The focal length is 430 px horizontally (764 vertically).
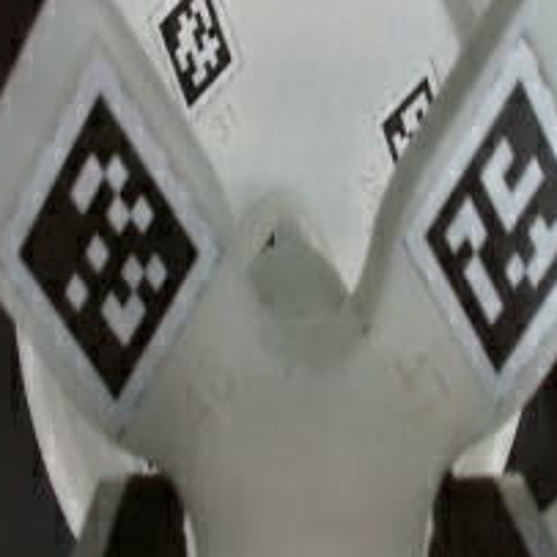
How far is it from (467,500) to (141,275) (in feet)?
0.194

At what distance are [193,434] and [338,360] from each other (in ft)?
0.077

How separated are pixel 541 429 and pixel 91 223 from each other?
202 mm

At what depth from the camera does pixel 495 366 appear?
0.220 feet

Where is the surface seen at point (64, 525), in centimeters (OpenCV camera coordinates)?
(-9.7, 6.3, 19.7)

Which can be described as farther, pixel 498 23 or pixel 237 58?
pixel 237 58

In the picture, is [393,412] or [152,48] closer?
[393,412]

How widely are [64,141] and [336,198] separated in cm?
12.1

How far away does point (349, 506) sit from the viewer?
7.0 cm

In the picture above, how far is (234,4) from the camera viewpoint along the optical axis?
0.515 ft

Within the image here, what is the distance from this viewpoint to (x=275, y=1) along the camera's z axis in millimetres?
157

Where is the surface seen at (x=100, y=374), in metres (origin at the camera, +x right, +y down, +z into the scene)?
(-0.027, 0.008, 0.065)

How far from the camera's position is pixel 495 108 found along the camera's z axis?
6.1 centimetres

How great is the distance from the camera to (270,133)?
165 millimetres

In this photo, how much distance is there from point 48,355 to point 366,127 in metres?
0.128

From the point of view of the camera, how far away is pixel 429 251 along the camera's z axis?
0.064m

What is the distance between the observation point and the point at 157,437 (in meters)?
0.067

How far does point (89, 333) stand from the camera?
6.4cm

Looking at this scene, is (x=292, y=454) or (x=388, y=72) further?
(x=388, y=72)

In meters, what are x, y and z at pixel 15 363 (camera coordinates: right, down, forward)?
(-0.112, 0.020, 0.185)

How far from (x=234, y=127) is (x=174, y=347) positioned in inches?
4.19
